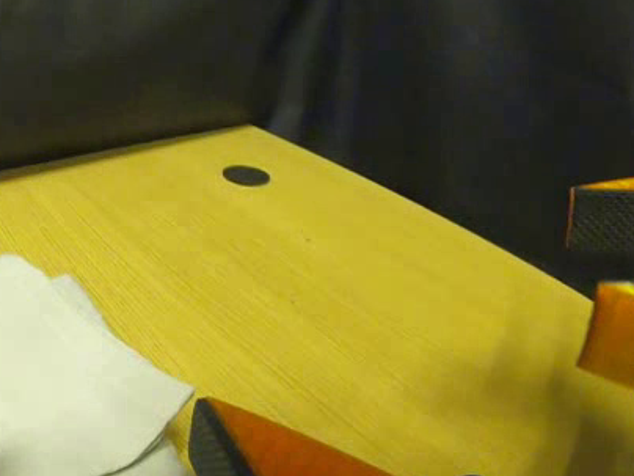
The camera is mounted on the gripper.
Input: So how far away from us is the wooden table at (x=375, y=313) in this picture? Measure in cm. Number only.
Output: 39.9
Input: Any idea how far pixel (x=74, y=85) is from the wooden table at (x=375, y=313)? Measure in cm. Number only.
Output: 38.3
Input: Please determine how far apart pixel (x=132, y=175) and pixel (x=375, y=446) are. Measure in cm. Number only.
Output: 39.1
Input: What's the camera depth reading for pixel (x=375, y=446)? Measure in cm. Number only.
Output: 28.3
Input: is pixel (x=389, y=308) more distant from the lens than pixel (x=145, y=157)
Write 1 for yes and 0 for no.
Output: 0
